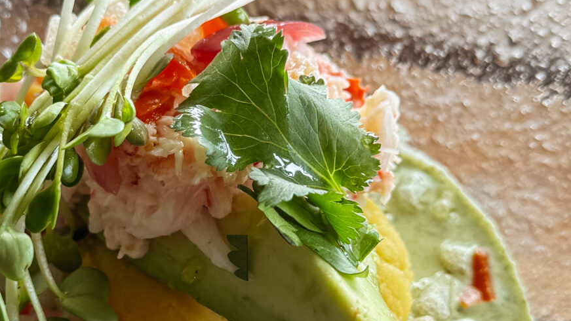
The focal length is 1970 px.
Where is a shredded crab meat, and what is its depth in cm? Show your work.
Pixel: (193, 184)
Opposite edges: (88, 224), (391, 90)
Apparent size = √((391 − 88)² + (224 − 90)²) = 331 px
Real size ≈ 6.9 cm
Depth = focal length × real size ÷ apparent size = 1970 × 6.9 ÷ 331 = 41.1 cm
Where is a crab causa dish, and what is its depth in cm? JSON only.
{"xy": [226, 286], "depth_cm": 41.3}
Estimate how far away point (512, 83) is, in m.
0.482
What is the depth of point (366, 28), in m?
0.499
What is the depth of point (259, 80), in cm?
40.0
